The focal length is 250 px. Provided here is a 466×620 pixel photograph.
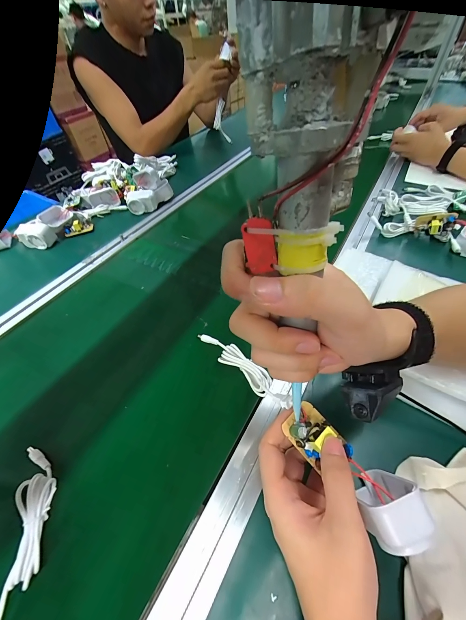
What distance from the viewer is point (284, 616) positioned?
7.82 inches

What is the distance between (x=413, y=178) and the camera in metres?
0.659

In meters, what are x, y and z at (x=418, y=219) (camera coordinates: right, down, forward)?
(0.351, -0.171, 0.480)

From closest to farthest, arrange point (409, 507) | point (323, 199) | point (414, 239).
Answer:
point (323, 199) → point (409, 507) → point (414, 239)

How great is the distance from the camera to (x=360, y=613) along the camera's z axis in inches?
6.02

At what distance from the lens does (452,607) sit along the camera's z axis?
0.174 meters

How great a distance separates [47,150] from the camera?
2.108 meters

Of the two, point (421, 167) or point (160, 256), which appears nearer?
point (160, 256)

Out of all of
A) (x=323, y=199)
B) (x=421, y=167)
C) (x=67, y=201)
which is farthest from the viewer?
(x=421, y=167)

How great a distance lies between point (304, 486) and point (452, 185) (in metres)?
0.814

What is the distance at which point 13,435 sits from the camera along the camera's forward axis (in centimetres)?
31.9

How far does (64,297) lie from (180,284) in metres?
0.208

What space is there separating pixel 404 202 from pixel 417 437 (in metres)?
0.500

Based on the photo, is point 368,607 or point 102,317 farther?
point 102,317

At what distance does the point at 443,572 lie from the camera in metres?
0.189

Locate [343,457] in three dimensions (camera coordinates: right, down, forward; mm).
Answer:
(85, 113, 196)

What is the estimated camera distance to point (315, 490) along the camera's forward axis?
232mm

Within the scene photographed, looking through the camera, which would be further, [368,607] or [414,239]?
[414,239]

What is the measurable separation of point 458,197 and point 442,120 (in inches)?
14.51

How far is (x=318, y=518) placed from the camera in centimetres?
18.3

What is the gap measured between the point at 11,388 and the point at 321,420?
501 mm

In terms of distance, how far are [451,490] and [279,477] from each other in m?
0.154

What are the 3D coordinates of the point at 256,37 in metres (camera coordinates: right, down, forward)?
(0.008, -0.094, 0.087)
